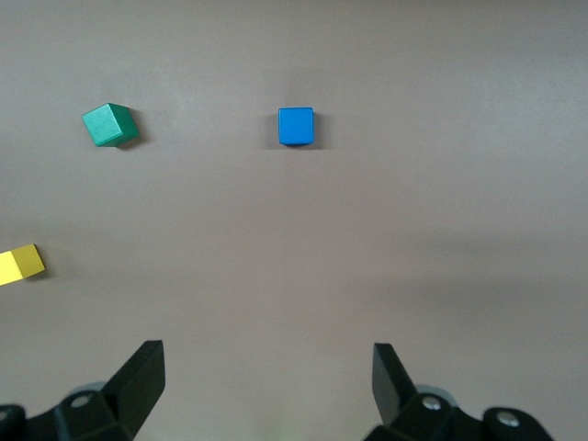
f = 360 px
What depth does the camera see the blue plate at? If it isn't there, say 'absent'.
absent
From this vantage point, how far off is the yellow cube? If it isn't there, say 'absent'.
0.59 meters, roughly.
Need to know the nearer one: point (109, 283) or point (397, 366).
Point (397, 366).
